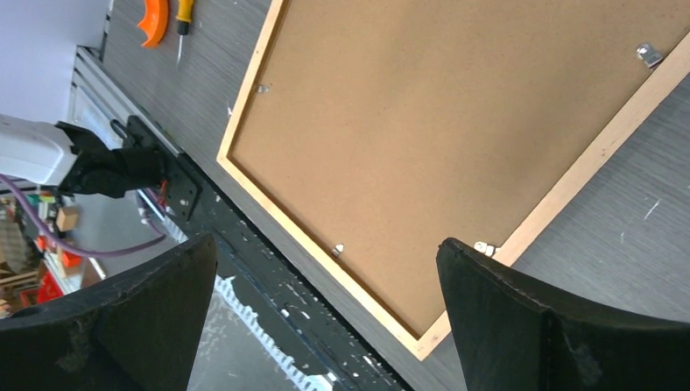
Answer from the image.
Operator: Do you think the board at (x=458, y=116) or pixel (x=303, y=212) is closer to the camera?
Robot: The board at (x=458, y=116)
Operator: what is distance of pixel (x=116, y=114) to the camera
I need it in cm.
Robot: About 63.1 centimetres
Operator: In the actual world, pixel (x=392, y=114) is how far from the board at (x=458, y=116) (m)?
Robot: About 0.061 metres
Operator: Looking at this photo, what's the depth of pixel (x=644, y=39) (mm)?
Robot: About 249 millimetres
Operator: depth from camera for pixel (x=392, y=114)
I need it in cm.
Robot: About 35.5 centimetres
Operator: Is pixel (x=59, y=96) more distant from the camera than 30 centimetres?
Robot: Yes
